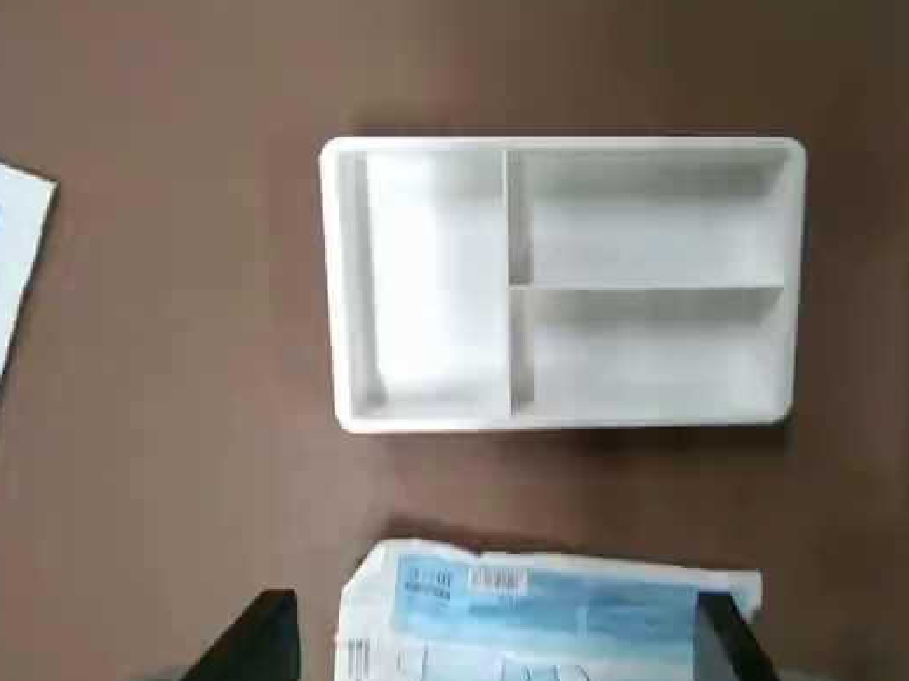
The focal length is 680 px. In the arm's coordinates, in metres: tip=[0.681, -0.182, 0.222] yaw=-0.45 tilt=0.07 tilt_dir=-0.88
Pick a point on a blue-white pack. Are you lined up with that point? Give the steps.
Blue-white pack: pixel (543, 657)
Where the gripper would land: (501, 421)
Gap right in the image ≈ 0.021 m
Gap up in the image ≈ -0.145 m
Image right, in the arm's axes = (cos(yaw), sin(yaw)) = (cos(-0.45), sin(-0.45)) = (0.900, -0.435)
Image up, in the arm's axes = (-sin(yaw), cos(yaw)) = (0.435, 0.900)
Move = gap right × image right + gap up × image up = 0.021 × (0.900, -0.435) + (-0.145) × (0.435, 0.900) = (-0.044, -0.140) m
Target = tip + move = (0.681, -0.182) + (-0.044, -0.140) = (0.637, -0.322) m
Length of the move = √((-0.044)² + (-0.140)²) = 0.147 m
Lined up (within 0.02 m)? 0.147 ≥ 0.02, so no
